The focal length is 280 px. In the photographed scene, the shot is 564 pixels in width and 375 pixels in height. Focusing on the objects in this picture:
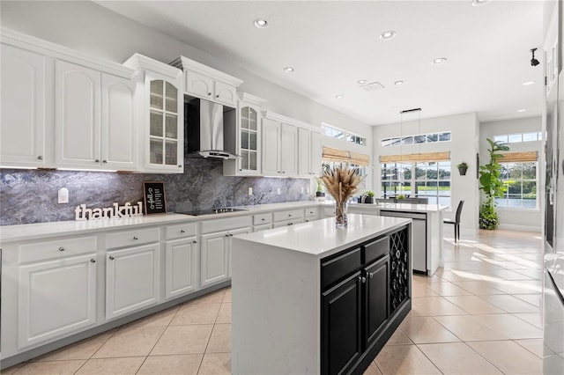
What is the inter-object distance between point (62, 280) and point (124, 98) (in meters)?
1.70

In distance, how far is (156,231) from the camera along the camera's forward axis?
8.86ft

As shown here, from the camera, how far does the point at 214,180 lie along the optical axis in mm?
3973

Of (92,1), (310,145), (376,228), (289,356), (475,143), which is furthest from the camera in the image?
(475,143)

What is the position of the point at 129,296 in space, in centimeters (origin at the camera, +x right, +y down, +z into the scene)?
(-137, 98, 251)

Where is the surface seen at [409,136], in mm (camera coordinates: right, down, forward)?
(3733, -1485, 8172)

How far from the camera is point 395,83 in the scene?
4.99m

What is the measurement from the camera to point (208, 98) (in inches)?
137

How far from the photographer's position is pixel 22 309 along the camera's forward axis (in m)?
1.95

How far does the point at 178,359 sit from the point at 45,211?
1.76m

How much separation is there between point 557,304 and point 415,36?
329cm

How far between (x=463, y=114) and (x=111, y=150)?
7916 millimetres

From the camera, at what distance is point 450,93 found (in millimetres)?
5586

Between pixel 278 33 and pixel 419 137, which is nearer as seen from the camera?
pixel 278 33

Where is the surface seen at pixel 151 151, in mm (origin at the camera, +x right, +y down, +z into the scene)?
(-1368, -373, 2914)

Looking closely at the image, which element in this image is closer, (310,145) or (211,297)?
(211,297)

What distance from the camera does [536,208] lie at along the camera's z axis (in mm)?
7398

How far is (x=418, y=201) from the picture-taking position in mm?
5816

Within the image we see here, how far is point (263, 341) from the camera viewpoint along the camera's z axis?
5.42 feet

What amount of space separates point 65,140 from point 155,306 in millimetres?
1731

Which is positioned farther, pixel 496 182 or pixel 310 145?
pixel 496 182

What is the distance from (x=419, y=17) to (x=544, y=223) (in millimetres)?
2444

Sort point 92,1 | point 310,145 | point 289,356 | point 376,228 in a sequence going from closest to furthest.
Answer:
1. point 289,356
2. point 376,228
3. point 92,1
4. point 310,145
